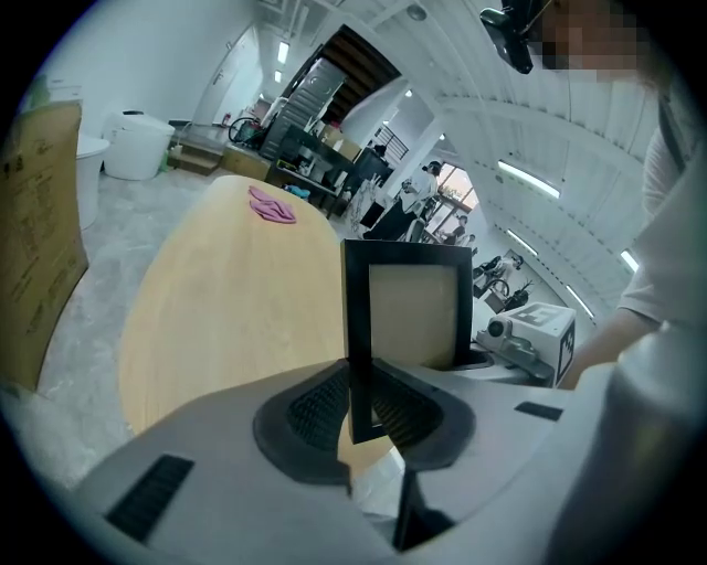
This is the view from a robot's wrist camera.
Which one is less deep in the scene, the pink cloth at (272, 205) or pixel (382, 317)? Pixel (382, 317), I think.
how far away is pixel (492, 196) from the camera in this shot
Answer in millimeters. 3773 mm or so.
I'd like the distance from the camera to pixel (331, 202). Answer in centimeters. I'd estimate 262.0 cm.
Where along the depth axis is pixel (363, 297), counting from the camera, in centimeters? It's about 10.2 cm away.
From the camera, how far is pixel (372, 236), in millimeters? Estimated at 2372 mm.
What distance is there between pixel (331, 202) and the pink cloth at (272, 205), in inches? It's about 93.8 in.
